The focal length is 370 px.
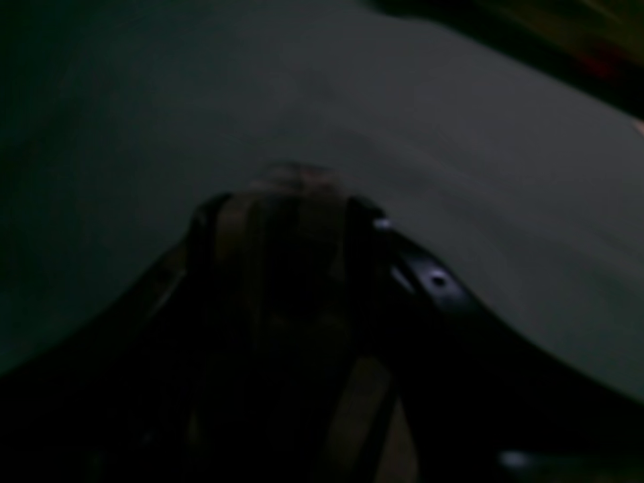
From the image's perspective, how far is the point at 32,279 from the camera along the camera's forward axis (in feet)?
0.766

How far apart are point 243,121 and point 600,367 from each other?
33.2 cm

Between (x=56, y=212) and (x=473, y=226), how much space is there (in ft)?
1.036

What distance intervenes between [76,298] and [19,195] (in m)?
0.090

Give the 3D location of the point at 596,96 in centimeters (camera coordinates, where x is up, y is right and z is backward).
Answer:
(14.7, 27.8, -38.7)

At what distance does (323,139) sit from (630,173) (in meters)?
0.290

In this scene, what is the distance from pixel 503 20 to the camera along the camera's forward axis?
0.404m

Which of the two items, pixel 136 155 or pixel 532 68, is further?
pixel 532 68

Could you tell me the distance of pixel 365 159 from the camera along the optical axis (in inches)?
12.13

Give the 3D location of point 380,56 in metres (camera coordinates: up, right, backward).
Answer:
(0.176, 0.054, -0.352)

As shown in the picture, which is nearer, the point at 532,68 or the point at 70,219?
the point at 70,219

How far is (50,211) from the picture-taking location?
25.0cm

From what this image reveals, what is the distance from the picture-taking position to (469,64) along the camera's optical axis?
1.208ft

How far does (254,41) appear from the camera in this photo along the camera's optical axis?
331 mm

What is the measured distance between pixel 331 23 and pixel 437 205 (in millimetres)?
206

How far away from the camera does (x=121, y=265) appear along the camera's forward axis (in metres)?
0.247

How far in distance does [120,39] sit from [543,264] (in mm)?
400

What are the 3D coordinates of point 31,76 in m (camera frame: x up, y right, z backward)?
(0.133, -0.233, -0.280)

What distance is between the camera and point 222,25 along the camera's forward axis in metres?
0.331

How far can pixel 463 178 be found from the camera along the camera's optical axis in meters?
0.319

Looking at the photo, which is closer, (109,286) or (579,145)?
(109,286)
